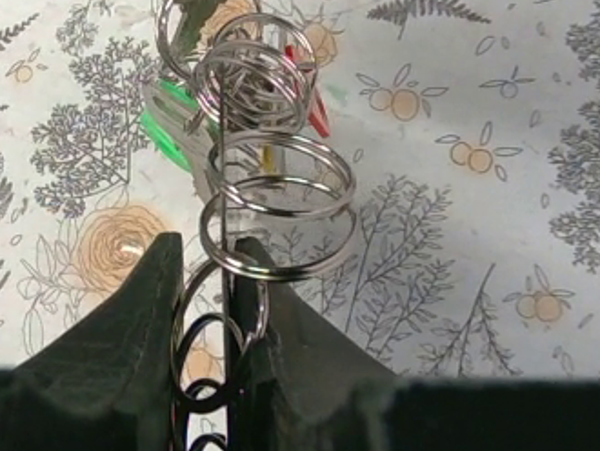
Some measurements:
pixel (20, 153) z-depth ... 0.29 metres
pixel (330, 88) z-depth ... 0.29 metres
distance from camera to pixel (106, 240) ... 0.29 metres
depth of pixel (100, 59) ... 0.29 metres
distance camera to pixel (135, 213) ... 0.29 metres
